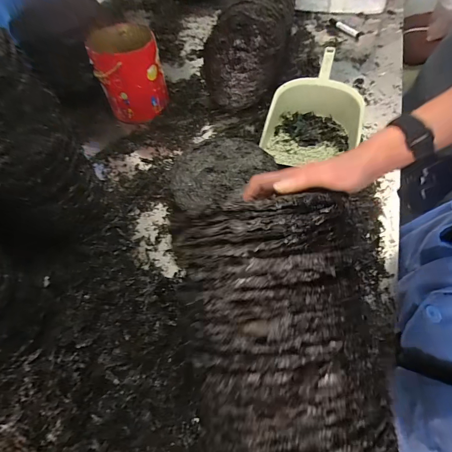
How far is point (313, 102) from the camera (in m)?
0.721
